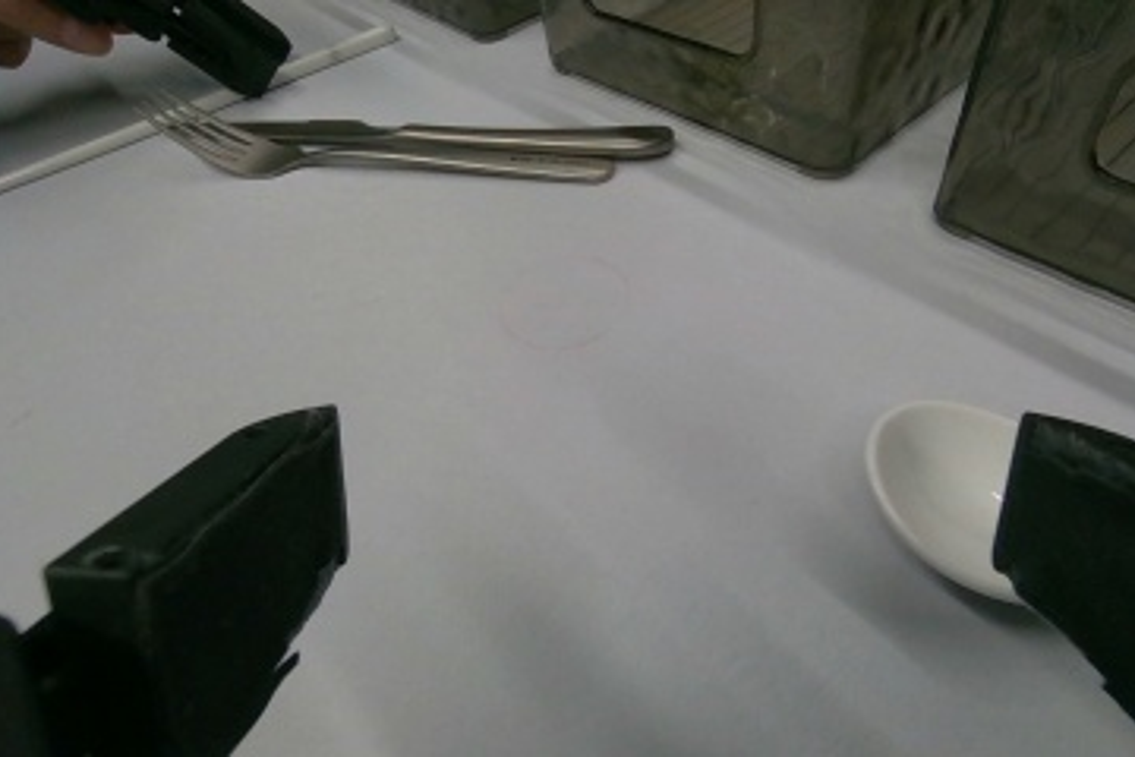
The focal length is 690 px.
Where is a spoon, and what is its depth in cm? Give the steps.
Position in the image: (941, 443)
Edges: (941, 401), (944, 572)
Size in the image = √((944 - 941)² + (572 - 401)²) = 171 px
Actual size ≈ 3.6 cm
Depth = focal length · actual size / size in the image = 690 · 3.6 / 171 = 14.5 cm
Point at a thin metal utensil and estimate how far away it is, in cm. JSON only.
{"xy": [234, 149], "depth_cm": 28.2}
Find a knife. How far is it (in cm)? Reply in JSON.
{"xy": [610, 140], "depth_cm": 24.6}
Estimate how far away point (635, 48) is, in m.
0.254
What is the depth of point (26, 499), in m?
0.181
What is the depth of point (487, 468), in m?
0.168
